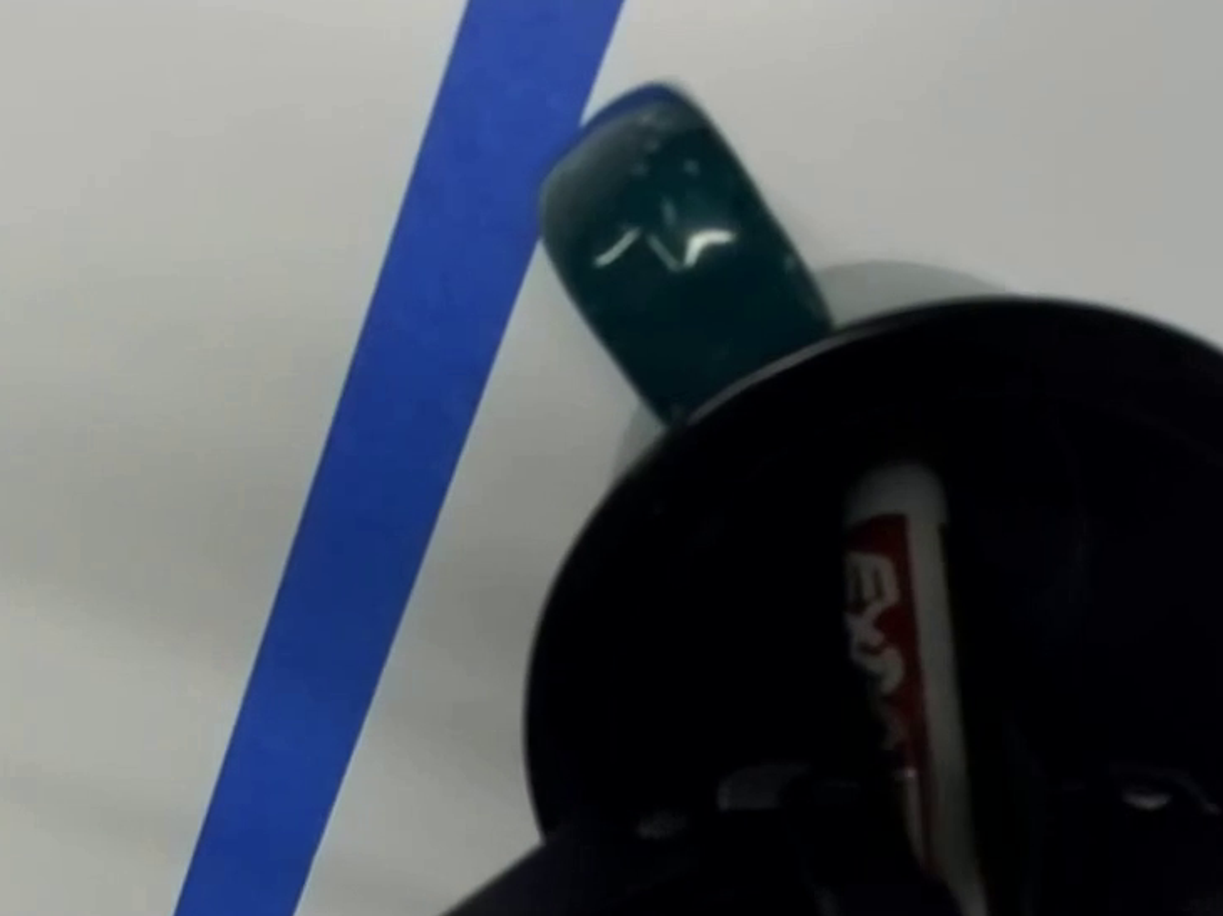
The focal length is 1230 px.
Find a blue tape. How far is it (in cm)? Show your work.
Location: (344, 605)
Edges: (281, 578), (401, 620)
Apparent size = sqrt((401 - 281)**2 + (620 - 578)**2) = 127 px
Actual size ~ 2.4 cm
Depth = focal length * actual size / apparent size = 1230 * 2.4 / 127 = 23.2 cm
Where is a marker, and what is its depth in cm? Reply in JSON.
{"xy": [898, 653], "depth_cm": 16.0}
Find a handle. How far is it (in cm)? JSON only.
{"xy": [689, 252], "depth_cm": 14.2}
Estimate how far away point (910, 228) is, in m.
0.21
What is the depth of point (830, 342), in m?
0.13
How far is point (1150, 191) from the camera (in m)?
0.21
